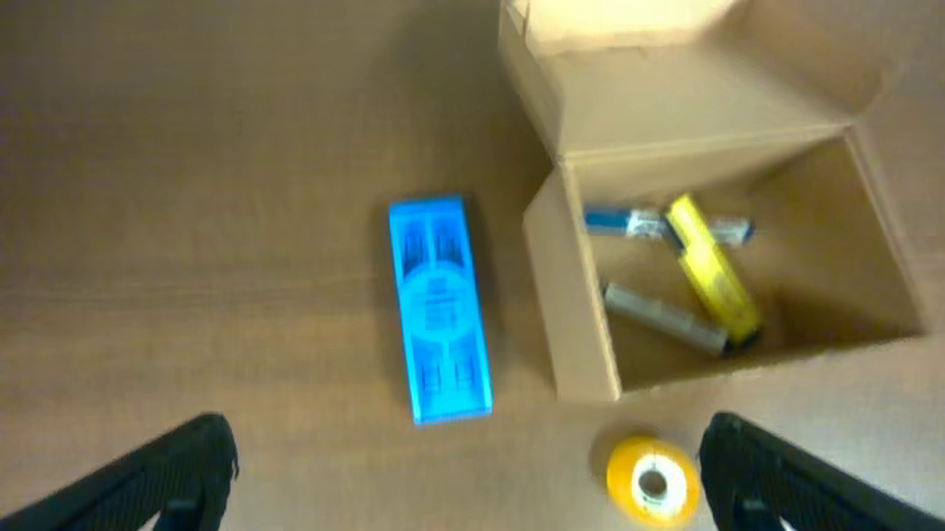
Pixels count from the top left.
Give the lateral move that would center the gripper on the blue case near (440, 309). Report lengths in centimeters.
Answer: left: 2.1 cm
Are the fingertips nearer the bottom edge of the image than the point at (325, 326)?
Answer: yes
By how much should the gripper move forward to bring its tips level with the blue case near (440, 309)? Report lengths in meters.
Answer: 0.201 m
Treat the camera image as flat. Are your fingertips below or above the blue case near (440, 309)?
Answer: below
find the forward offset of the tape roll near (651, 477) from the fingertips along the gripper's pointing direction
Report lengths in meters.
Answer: 0.163 m
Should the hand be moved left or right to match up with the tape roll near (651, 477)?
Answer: right
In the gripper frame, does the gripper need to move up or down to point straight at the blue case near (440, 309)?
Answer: down
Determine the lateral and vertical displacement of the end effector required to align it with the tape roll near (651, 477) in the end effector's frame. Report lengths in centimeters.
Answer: right: 12.4 cm, then down: 20.5 cm
